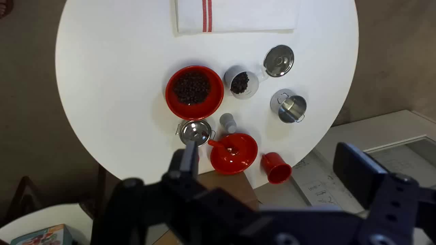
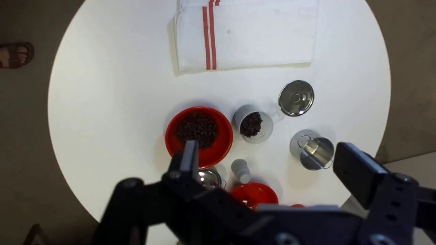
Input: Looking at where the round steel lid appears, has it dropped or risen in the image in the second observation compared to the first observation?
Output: dropped
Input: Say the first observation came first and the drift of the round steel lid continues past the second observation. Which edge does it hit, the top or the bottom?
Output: the bottom
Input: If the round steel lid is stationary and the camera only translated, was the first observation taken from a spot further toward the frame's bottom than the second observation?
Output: yes
